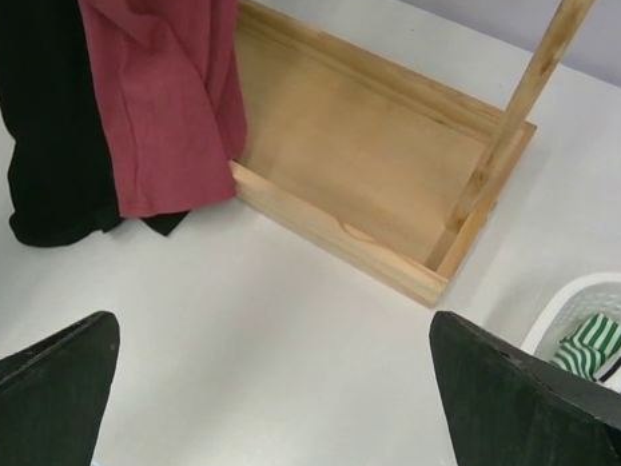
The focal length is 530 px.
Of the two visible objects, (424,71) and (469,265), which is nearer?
(469,265)

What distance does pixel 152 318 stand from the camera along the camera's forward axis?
549 mm

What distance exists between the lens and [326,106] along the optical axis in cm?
67.1

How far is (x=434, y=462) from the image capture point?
1.597 ft

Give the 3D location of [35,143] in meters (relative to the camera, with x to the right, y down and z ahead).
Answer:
(-0.310, -0.101, 0.575)

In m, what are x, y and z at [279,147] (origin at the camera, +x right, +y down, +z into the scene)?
(-0.038, -0.104, 0.642)

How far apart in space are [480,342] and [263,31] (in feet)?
2.206

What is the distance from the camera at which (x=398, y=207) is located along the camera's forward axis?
604 millimetres

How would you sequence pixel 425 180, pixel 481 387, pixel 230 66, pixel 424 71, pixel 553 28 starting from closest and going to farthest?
pixel 481 387 → pixel 553 28 → pixel 230 66 → pixel 425 180 → pixel 424 71

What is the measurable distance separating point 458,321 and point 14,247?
59.0 cm

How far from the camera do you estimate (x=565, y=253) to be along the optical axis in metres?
0.586

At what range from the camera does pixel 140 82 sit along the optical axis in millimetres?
513

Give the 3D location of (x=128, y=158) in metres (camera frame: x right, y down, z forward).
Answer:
(-0.194, -0.080, 0.552)

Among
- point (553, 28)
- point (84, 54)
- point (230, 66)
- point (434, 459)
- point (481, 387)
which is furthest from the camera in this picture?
point (230, 66)

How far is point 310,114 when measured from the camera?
2.183 ft

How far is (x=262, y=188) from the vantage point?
1.838ft

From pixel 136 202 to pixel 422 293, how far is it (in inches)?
12.64

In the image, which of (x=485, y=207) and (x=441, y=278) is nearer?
(x=441, y=278)

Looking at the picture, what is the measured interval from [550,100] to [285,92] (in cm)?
33.9

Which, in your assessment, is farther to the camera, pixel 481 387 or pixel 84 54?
pixel 84 54

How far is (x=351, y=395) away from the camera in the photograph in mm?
514

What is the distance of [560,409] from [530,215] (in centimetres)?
56.6
